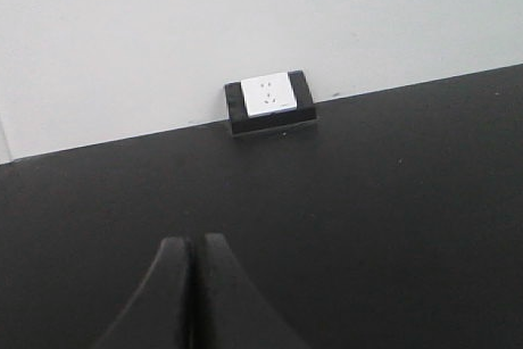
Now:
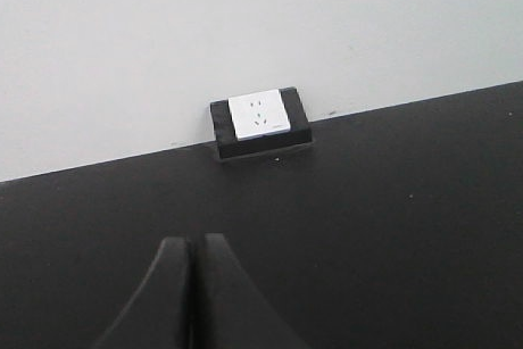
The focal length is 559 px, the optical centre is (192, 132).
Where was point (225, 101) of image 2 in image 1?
[238, 83]
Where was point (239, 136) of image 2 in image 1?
[250, 114]
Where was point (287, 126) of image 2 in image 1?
[293, 105]
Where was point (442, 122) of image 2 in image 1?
[437, 101]
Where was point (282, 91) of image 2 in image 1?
[290, 74]
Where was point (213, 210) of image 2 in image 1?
[225, 176]
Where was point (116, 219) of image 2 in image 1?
[140, 184]
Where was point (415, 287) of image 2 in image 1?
[396, 231]
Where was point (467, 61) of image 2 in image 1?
[463, 47]
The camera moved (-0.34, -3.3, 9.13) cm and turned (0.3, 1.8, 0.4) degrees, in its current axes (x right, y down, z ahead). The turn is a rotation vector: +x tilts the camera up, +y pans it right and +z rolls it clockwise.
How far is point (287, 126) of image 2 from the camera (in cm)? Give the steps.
Same point in image 1: (293, 105)
Lens distortion: small
Corrected for the turn = (293, 105) rotated by (-0.3, -1.8, -0.4) degrees = (275, 107)
Shift in y = 107 - 126 = -19 px
Pixels from centre = 107 - 132 = -25 px
Depth = (focal length · move down - pixels from centre · move ahead) / shift = (559 · (-3.3) - (-25) · 9.13) / (-19) = (-1844.7 - (-228.25)) / (-19) = -1616.45 / (-19) = 85.1 cm
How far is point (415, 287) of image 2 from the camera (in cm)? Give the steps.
Same point in image 1: (396, 231)
Lens distortion: small
Corrected for the turn = (396, 231) rotated by (-0.3, -1.8, -0.4) degrees = (377, 232)
Shift in y = 232 - 287 = -55 px
Pixels from centre = 232 - 132 = 100 px
Depth = (focal length · move down - pixels from centre · move ahead) / shift = (559 · (-3.3) - 100 · 9.13) / (-55) = (-1844.7 - 913) / (-55) = -2757.7 / (-55) = 50.1 cm
